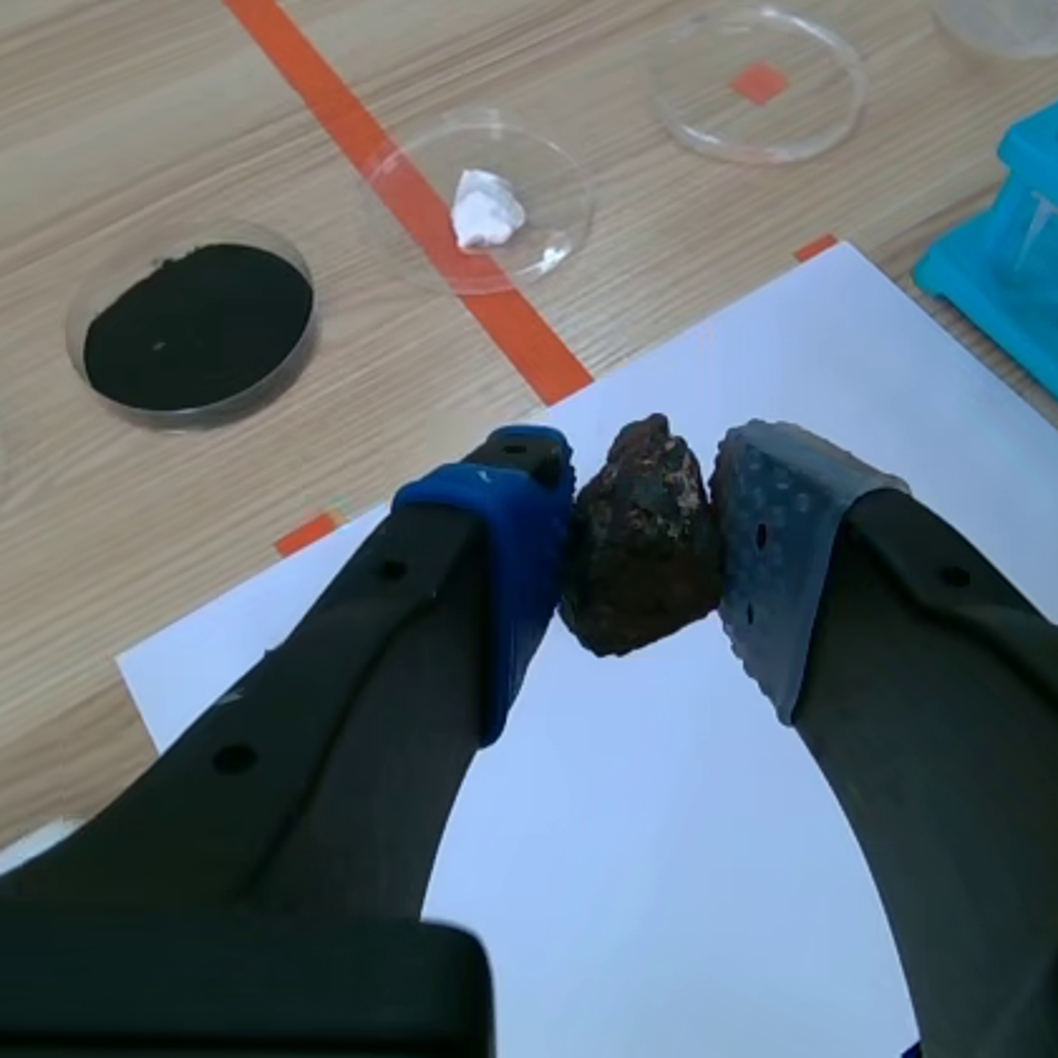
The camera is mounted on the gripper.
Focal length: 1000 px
Query: What is the distance between the camera and the white paper?
(1) 0.575 m (2) 0.268 m (3) 0.125 m (4) 1.235 m
Result: (2)
Query: What distance is there between the dark reddish-brown mineral at (641, 537) and the white paper at (623, 860)?
(1) 0.167 m (2) 0.338 m
Result: (1)
Query: How wide should I open the fingers to get around the dark reddish-brown mineral?
(1) 0.021 m (2) 0.045 m
Result: (1)
Query: Let me know the depth of the dark reddish-brown mineral.
(1) 0.131 m (2) 0.279 m
Result: (1)
